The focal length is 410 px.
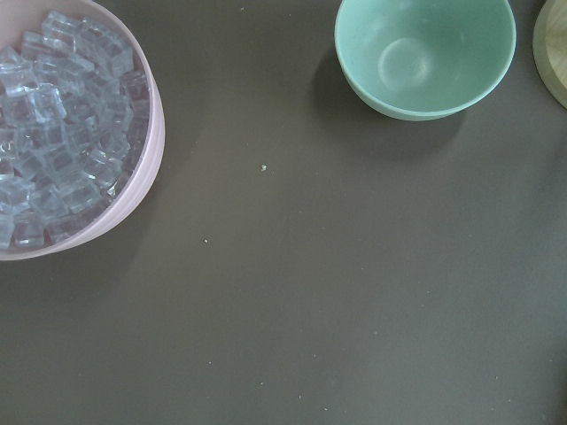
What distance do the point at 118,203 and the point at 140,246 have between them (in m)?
0.099

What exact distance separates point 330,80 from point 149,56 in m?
0.174

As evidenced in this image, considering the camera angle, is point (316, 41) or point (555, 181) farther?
point (316, 41)

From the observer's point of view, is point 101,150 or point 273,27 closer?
point 101,150

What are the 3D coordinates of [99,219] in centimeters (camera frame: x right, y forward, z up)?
(-12.1, 26.9, -0.5)

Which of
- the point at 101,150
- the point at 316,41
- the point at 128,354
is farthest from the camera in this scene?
the point at 316,41

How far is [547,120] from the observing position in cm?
35.1

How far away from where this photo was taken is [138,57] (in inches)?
12.14

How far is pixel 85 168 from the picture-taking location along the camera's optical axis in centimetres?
32.3

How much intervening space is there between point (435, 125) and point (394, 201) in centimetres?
7.7

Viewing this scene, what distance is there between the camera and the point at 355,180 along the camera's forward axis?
1.170ft

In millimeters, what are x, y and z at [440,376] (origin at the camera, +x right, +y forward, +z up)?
(125, 327, -133)

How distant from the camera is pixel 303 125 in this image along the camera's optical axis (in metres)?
0.368

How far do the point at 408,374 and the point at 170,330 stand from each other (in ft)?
0.659

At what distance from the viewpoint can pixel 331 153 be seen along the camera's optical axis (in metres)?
0.362

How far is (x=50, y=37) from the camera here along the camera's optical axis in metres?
0.323

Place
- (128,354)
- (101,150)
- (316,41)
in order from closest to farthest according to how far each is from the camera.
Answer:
(101,150)
(128,354)
(316,41)

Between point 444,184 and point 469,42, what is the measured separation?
11.8cm

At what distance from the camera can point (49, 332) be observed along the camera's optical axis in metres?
0.359

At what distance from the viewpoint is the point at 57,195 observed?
0.318m

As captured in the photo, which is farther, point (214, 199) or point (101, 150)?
point (214, 199)

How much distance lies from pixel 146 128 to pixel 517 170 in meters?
0.309

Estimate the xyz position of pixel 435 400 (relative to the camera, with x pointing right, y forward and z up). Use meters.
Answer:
(0.120, 0.325, -0.151)
